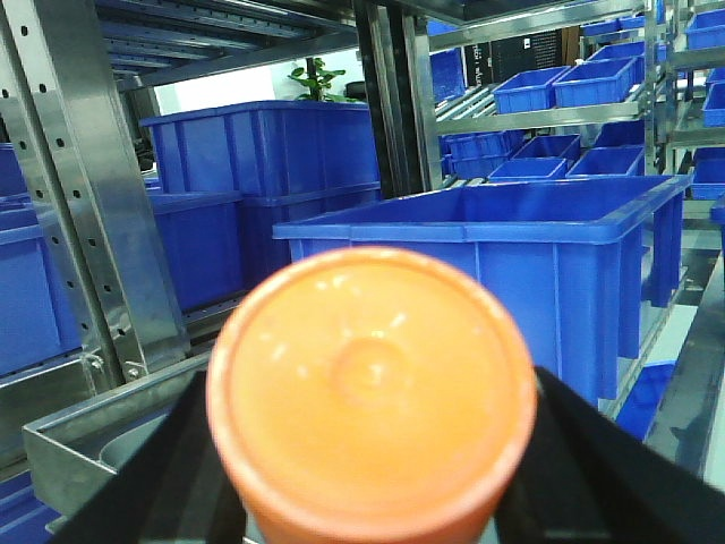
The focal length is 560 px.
Q1. What distance separates point [323, 178] from the camera?
A1. Approximately 1061 mm.

Q2. Can you see whether the orange capacitor @ [373, 387] or point [617, 256] is farther from the camera?
A2. Point [617, 256].

Q3. Farther one, point [505, 510] or point [290, 159]?
A3. Point [290, 159].

Q4. Between the orange capacitor @ [373, 387] and point [290, 159], how far is it?
A4. Approximately 916 mm.

Q5. How far is point [594, 402] away from point [309, 172]?
A5. Approximately 654 mm.

Q6. How far off is point [309, 172] from whoever took this picture?
A6. Approximately 1003 mm.

